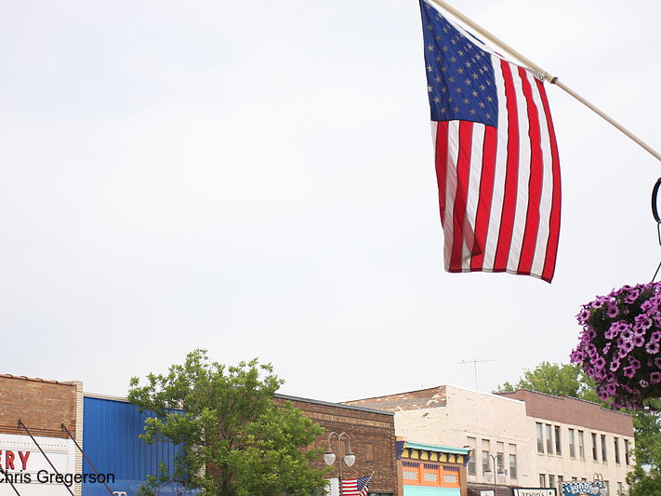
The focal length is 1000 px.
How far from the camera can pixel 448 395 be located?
159 feet

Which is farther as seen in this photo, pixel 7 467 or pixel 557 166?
pixel 7 467

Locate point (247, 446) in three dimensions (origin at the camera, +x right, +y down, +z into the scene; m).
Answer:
(-2.34, 5.60, 28.24)

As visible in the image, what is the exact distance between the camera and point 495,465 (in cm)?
5100

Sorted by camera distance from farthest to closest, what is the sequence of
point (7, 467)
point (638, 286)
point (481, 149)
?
point (7, 467)
point (481, 149)
point (638, 286)

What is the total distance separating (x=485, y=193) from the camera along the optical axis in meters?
9.83

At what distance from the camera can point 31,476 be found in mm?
26172

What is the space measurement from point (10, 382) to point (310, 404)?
13296mm

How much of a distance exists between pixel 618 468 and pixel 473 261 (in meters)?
59.3

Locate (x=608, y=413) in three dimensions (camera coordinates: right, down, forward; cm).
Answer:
(1802, 1073, 6461)

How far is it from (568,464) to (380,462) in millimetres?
21981

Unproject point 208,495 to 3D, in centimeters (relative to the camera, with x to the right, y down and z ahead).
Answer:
(-340, 691, 2795)

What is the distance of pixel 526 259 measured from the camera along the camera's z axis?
9907 millimetres

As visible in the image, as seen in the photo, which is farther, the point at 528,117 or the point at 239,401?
the point at 239,401

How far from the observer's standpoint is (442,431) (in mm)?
48084

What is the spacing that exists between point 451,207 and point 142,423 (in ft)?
72.7

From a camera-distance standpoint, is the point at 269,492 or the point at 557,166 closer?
the point at 557,166

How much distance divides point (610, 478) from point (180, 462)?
41.3m

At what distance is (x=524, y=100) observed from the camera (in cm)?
1009

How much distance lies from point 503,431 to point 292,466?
2768 centimetres

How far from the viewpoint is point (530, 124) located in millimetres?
10148

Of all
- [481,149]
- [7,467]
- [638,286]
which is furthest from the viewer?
[7,467]

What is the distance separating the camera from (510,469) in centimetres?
5268
